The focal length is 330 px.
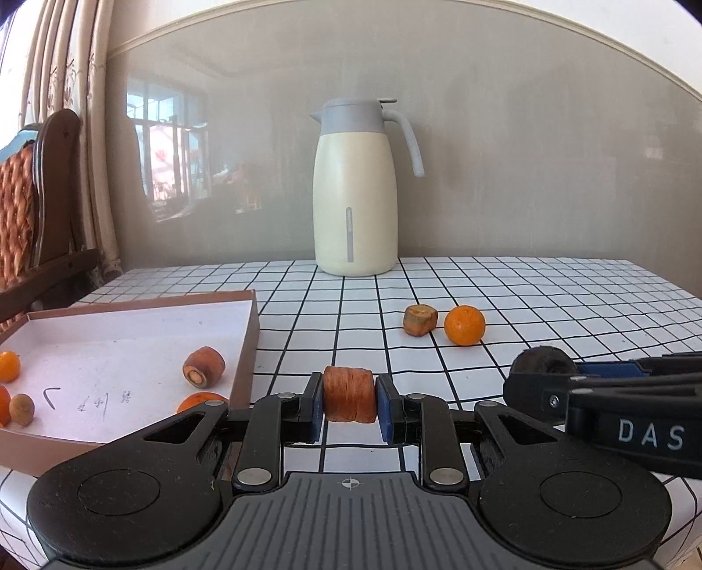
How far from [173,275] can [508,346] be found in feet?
1.822

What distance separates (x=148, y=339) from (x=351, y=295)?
0.839 feet

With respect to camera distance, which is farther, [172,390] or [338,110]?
[338,110]

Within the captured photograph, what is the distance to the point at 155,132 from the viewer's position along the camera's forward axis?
0.537 metres

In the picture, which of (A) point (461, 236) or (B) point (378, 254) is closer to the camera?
(B) point (378, 254)

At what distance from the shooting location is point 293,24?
457 mm

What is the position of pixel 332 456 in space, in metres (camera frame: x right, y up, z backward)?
(-0.011, -0.092, -0.183)

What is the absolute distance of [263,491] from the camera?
0.056 meters

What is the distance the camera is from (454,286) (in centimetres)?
44.6

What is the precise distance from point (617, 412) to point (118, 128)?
86.9 cm

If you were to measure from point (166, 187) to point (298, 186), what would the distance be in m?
0.292

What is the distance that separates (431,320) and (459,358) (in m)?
0.052

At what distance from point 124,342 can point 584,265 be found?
2.484ft

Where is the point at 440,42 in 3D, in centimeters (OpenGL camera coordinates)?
(17.1, 50.0, -46.3)

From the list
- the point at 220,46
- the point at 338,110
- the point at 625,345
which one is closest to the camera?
the point at 625,345

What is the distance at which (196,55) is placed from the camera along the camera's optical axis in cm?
47.5

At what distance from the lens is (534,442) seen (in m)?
0.074

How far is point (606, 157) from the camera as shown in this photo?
515mm

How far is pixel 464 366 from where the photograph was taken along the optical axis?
264 millimetres

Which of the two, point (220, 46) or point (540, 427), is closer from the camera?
point (540, 427)

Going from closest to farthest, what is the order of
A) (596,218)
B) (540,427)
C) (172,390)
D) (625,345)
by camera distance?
(540,427) < (172,390) < (625,345) < (596,218)

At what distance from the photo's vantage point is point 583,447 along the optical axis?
0.200 feet

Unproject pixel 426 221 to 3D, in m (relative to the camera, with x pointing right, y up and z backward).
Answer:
(0.143, 0.154, -0.595)
